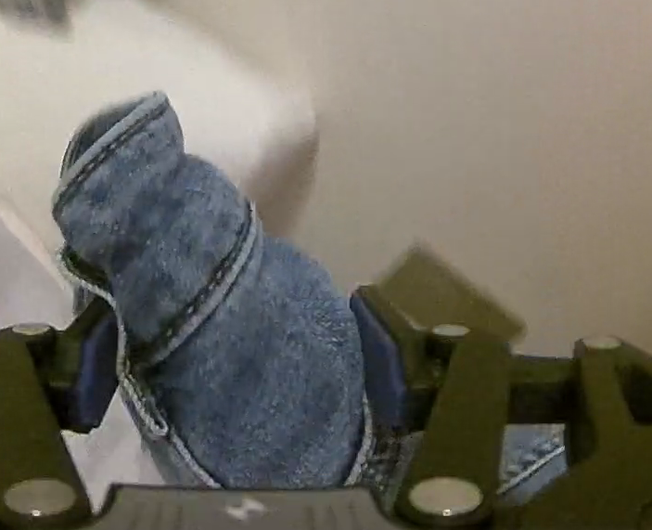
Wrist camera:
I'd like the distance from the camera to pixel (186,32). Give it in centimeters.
I'd estimate 57 centimeters.
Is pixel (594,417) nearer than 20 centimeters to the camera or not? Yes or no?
yes
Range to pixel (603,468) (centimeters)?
That's 7 centimeters.
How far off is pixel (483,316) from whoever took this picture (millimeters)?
That's 778 millimeters.
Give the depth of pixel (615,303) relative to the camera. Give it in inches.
Looks like 29 inches.
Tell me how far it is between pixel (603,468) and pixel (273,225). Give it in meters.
Best guess: 0.70 meters.
